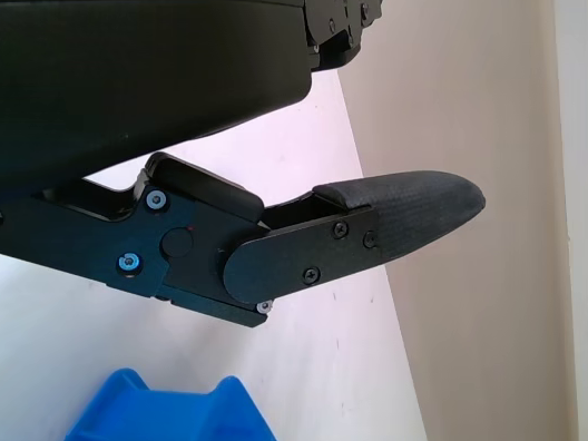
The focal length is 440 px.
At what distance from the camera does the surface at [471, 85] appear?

The surface at [471, 85] sits about 42.9 centimeters away.

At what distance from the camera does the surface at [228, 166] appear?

The surface at [228, 166] sits about 25.9 centimeters away.

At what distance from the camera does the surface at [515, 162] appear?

The surface at [515, 162] sits about 45.0 centimeters away.

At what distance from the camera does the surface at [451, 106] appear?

The surface at [451, 106] sits about 44.6 centimeters away.

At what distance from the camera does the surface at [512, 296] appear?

The surface at [512, 296] sits about 52.7 centimeters away.

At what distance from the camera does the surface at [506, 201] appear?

The surface at [506, 201] sits about 47.3 centimeters away.

